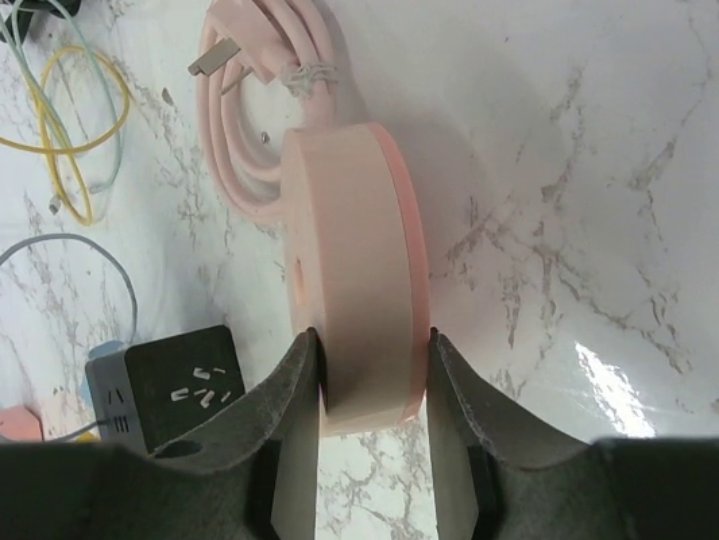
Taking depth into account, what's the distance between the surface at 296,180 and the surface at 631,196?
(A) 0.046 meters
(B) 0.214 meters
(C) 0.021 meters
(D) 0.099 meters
D
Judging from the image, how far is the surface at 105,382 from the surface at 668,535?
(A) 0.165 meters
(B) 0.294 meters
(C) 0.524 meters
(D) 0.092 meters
B
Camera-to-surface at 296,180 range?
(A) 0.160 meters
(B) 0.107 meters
A
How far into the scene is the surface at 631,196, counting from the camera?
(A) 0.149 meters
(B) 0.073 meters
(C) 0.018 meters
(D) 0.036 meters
A
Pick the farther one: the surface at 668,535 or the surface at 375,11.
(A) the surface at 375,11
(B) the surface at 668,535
A
